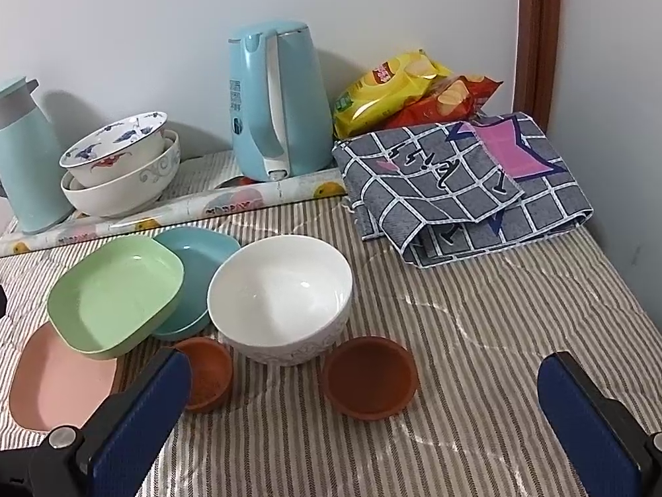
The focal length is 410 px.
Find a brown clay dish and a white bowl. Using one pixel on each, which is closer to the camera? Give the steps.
Brown clay dish: at (370, 380), depth ≈ 30.8 cm
White bowl: at (278, 300), depth ≈ 36.6 cm
Compare the depths: 30.8 < 36.6
Answer: brown clay dish
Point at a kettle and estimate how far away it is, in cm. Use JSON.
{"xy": [278, 100], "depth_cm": 45.0}
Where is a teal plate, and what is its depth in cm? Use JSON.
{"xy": [200, 249], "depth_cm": 43.4}
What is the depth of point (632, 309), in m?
0.35
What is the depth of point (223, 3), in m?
0.51
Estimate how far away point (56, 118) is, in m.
0.53
